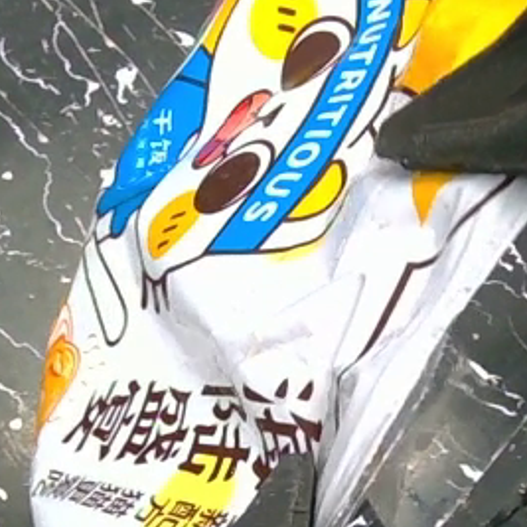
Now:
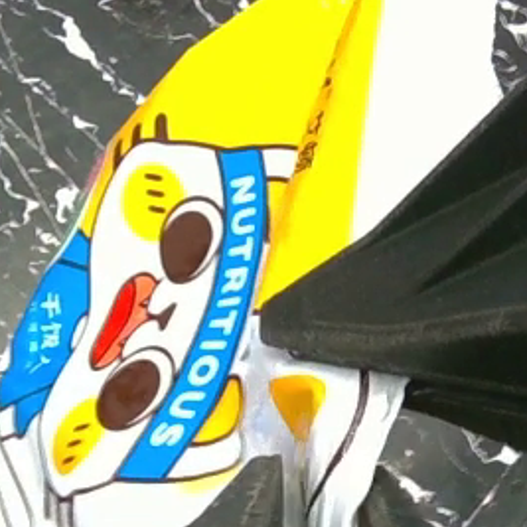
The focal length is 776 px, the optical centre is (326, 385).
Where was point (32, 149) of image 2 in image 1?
[90, 27]
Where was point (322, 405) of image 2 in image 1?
moved
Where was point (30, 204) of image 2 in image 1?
[91, 85]
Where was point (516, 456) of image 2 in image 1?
out of view
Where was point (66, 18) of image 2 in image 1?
out of view
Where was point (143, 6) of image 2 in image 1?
out of view
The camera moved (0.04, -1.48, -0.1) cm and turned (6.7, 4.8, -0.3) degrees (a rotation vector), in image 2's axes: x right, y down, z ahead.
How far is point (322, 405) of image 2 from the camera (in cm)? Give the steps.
Same point in image 1: it moved, so can't triangulate
Depth by eye: about 14.1 cm
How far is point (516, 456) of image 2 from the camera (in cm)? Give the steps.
Same point in image 1: out of view, so can't triangulate
Depth by eye: about 47.0 cm
